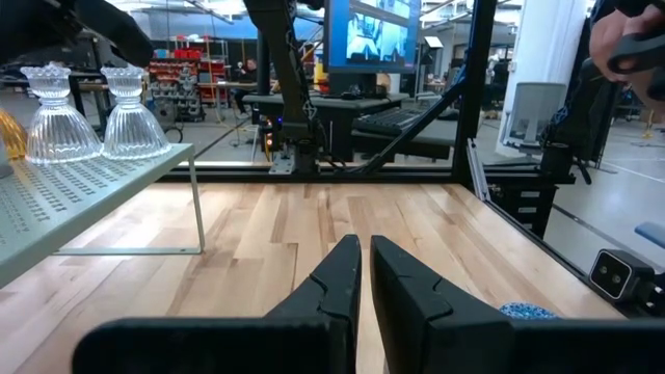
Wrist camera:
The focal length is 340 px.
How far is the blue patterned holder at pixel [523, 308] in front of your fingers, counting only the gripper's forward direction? 15.5cm
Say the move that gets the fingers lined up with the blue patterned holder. Right by 16.1cm / down by 15.0cm
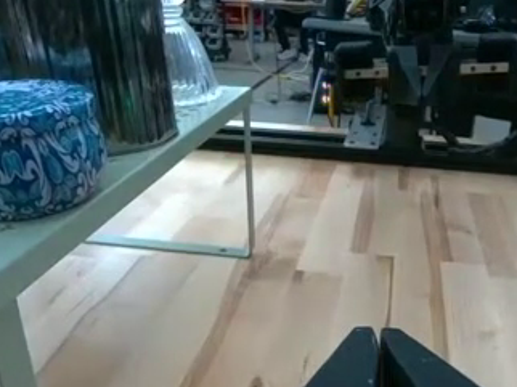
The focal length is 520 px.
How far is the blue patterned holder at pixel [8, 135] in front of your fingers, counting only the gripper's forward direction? 9.3cm
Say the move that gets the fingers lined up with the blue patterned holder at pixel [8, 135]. Left by 12.7cm / up by 3.4cm
